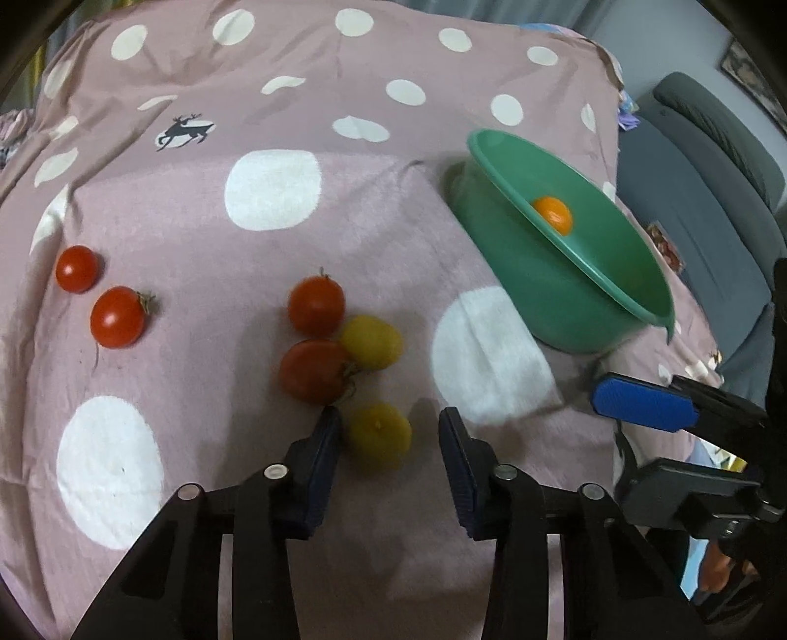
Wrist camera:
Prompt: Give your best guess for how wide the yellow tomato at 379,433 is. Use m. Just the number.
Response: 0.025

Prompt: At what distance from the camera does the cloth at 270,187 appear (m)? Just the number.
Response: 0.174

